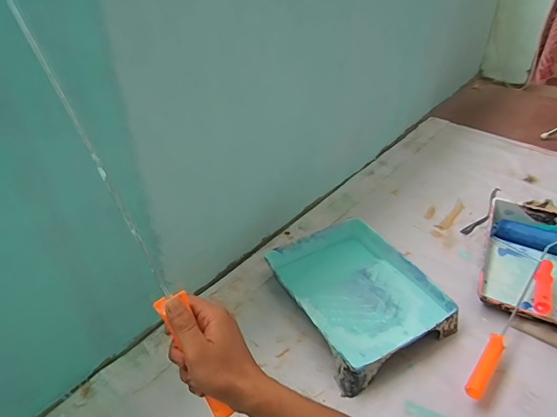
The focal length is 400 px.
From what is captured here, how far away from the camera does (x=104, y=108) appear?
56.6cm

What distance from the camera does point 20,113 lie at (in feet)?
1.671

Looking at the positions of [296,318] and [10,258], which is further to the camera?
[296,318]

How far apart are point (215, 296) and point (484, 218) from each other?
69.6 cm

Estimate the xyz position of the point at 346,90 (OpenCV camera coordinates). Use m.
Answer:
(0.186, -0.323, 1.083)

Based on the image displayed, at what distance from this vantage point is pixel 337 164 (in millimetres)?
1157

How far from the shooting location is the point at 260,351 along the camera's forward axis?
79.2 centimetres

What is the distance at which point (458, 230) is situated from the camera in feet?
3.395

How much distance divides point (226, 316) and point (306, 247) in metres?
0.513

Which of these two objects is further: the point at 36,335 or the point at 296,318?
the point at 296,318

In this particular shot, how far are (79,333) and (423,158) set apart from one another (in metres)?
1.053

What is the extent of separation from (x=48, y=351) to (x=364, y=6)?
982 millimetres

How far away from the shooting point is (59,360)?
0.685m

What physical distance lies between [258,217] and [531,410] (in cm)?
65.3

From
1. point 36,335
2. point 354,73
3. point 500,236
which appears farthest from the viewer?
point 354,73

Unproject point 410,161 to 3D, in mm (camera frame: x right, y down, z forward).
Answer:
(426, -150, 1267)

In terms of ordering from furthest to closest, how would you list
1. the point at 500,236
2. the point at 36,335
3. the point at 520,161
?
the point at 520,161, the point at 500,236, the point at 36,335

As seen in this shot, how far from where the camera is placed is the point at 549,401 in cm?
67.6

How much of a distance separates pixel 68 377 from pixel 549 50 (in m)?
2.028

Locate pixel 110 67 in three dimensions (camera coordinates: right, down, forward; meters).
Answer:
(-0.222, -0.189, 0.553)

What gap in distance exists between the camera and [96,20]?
51.3cm

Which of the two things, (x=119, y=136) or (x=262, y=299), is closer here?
(x=119, y=136)

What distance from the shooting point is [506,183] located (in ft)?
3.781
